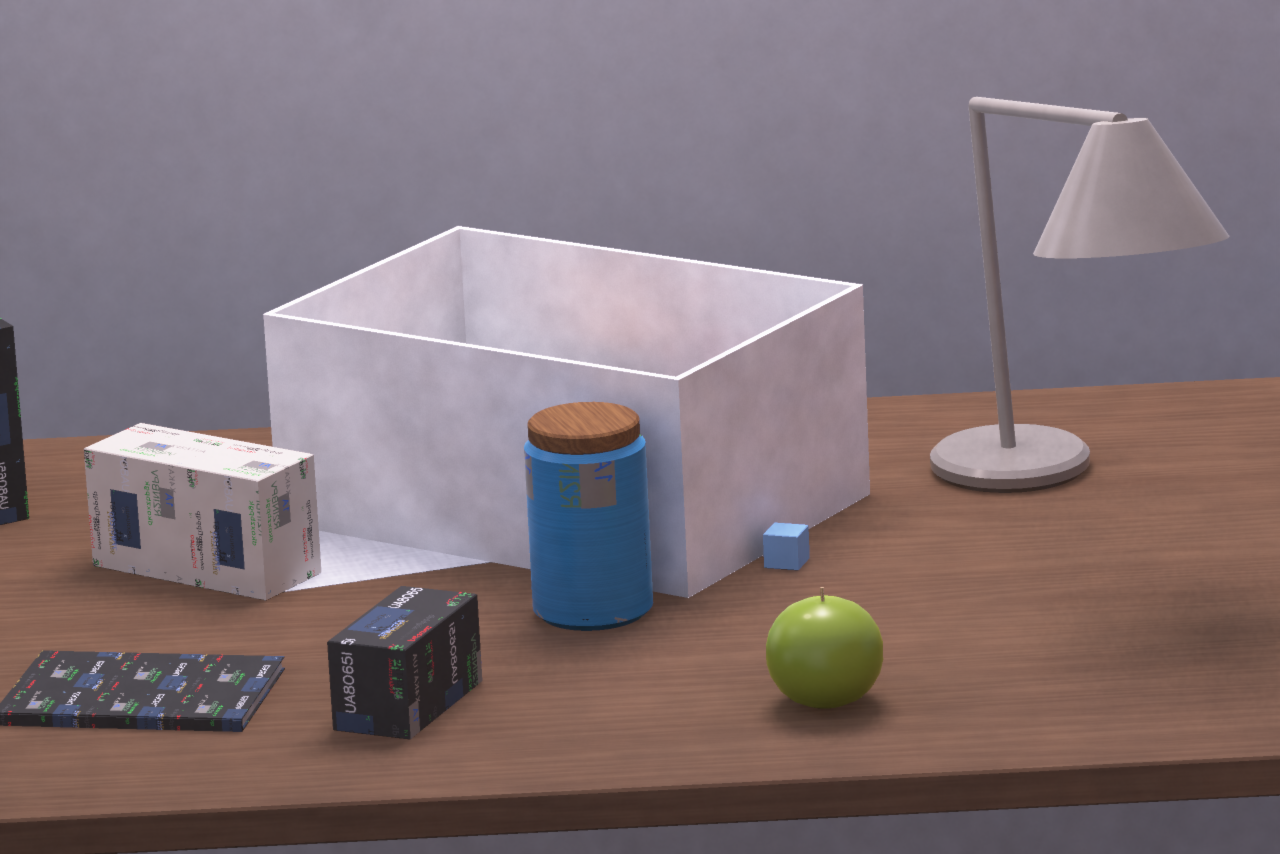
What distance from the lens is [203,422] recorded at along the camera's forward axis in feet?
16.336

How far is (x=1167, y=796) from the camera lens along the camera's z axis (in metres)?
3.948

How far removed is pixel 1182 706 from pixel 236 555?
29.42 inches

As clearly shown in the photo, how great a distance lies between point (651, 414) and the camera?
167.74 inches

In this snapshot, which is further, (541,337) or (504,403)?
(541,337)

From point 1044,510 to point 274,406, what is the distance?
1.961 ft

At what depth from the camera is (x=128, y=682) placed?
13.616ft

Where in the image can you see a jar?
[588,516]

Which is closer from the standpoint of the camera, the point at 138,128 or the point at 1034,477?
the point at 1034,477

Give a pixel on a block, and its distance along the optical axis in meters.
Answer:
(786, 546), 4.334 meters

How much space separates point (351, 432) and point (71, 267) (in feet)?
1.932

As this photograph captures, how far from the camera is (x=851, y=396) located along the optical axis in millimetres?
4451

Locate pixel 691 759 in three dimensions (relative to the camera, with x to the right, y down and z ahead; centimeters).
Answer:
(3.5, 22.9, 398.5)

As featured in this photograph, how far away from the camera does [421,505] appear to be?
440.8 centimetres

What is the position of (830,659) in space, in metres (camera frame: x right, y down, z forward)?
(0.132, 0.162, 4.022)

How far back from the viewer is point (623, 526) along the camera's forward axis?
4213 mm

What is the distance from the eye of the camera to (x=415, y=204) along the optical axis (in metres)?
4.922

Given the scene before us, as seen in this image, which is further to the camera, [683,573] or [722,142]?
[722,142]

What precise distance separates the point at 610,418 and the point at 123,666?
397 millimetres
